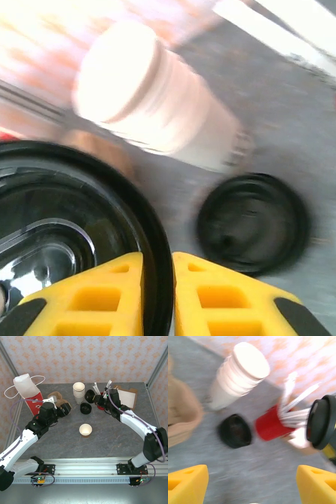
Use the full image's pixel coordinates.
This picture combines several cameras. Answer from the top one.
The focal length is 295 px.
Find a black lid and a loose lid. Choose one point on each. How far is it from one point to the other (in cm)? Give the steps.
Black lid: pixel (29, 226), depth: about 10.4 cm
Loose lid: pixel (254, 220), depth: about 26.0 cm
Offset across the image: about 13.5 cm
Depth offset = 26.0 - 10.4 = 15.6 cm
Straight-line distance = sqrt(offset across the image^2 + depth offset^2) = sqrt(13.5^2 + 15.6^2) = 20.6 cm
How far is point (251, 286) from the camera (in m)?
0.069
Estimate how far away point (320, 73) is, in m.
0.166
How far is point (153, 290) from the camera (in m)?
0.098
